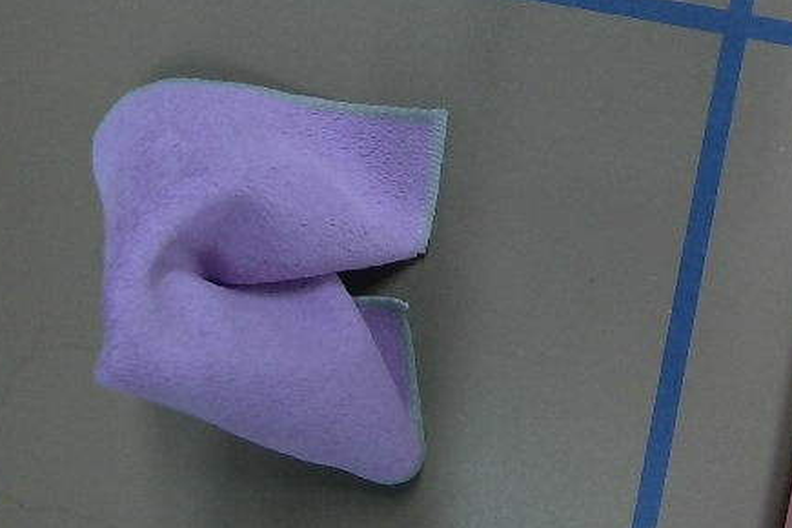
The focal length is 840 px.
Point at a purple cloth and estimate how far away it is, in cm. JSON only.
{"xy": [244, 192], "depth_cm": 28.9}
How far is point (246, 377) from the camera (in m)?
0.276
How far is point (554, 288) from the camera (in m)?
0.359
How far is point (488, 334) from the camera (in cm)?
36.0
